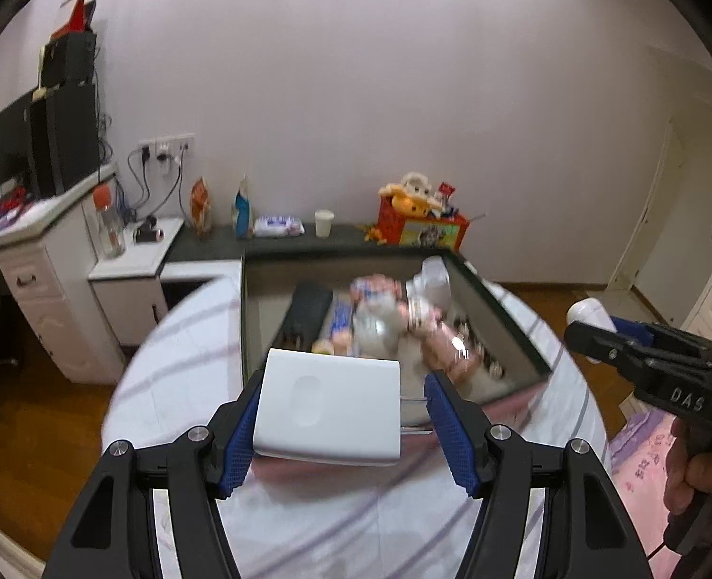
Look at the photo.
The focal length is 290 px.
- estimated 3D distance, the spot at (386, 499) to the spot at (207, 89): 121.9 cm
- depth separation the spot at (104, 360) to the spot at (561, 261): 104.0 cm
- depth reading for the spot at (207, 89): 78.4 cm
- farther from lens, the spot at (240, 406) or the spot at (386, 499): the spot at (386, 499)
